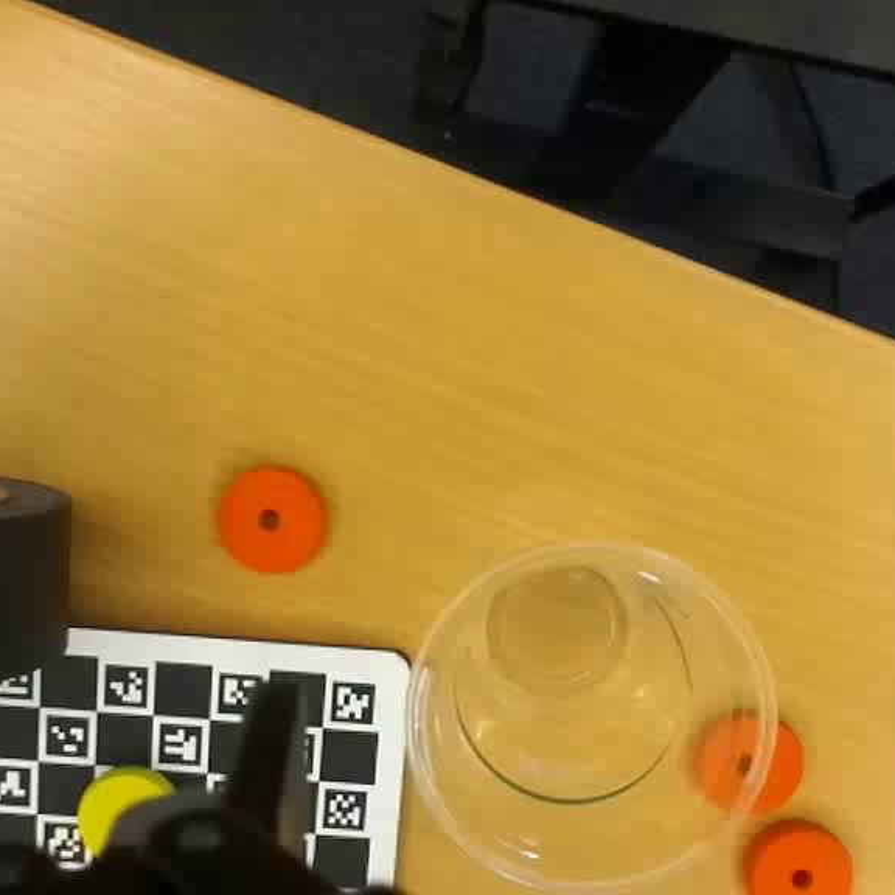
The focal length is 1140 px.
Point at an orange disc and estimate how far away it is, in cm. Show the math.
Position in the image: (266, 518)
Endpoints: (218, 520), (325, 520)
Apparent span = 325 - 218 = 107 px
Physical span ≈ 3.7 cm
Depth = focal length × physical span / apparent span = 1140 × 3.7 / 107 = 39.4 cm
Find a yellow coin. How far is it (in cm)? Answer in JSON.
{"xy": [128, 787], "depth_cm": 40.5}
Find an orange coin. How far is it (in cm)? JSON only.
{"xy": [729, 740], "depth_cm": 39.7}
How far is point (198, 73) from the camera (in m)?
0.381
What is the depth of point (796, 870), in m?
0.407
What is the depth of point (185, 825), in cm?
11.5
